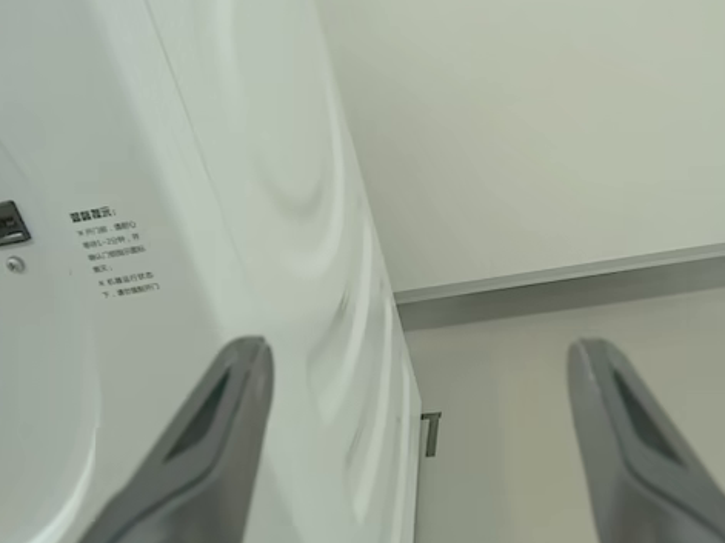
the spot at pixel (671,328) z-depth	0.997 m
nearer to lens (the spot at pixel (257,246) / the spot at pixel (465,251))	the spot at pixel (257,246)
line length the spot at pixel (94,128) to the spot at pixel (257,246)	0.135 m
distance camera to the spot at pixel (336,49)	0.939 m
